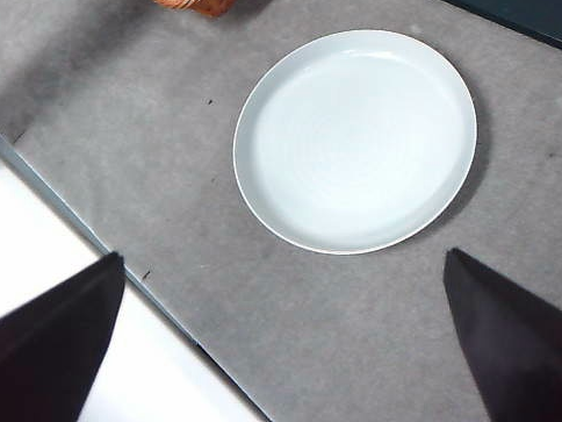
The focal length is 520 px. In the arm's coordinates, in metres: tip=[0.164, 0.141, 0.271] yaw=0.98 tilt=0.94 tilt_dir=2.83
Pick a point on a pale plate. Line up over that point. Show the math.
Pale plate: at (355, 140)
Where the gripper would land: (424, 376)
Gap right in the picture ≈ -0.028 m
Gap up in the picture ≈ 0.166 m
Picture right, in the arm's axes = (cos(yaw), sin(yaw)) = (cos(0.98), sin(0.98)) = (0.557, 0.830)
Picture up, in the arm's axes = (-sin(yaw), cos(yaw)) = (-0.830, 0.557)
Move = gap right · picture right + gap up · picture up = -0.028 · (0.557, 0.830) + 0.166 · (-0.830, 0.557) = (-0.153, 0.069) m
Goal = tip + move = (0.164, 0.141) + (-0.153, 0.069) = (0.011, 0.210) m
Distance to move = √((-0.153)² + 0.069²) = 0.168 m
Lined up before the move (within 0.02 m)? 0.168 ≥ 0.02, so no
